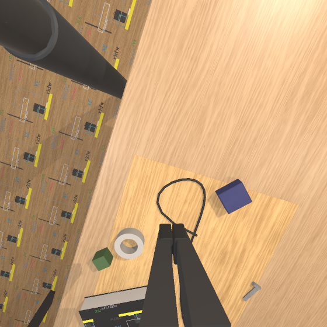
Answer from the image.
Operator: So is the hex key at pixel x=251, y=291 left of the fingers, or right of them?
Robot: Hmm, right.
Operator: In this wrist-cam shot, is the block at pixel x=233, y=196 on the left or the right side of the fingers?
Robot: Right!
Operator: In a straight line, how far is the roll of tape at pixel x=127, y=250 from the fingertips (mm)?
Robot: Estimated at 259 millimeters.
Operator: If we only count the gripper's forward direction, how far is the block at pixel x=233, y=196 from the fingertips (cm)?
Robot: Estimated 17.6 centimeters.
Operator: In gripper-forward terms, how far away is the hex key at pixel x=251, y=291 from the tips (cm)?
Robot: Around 19.5 centimeters forward.
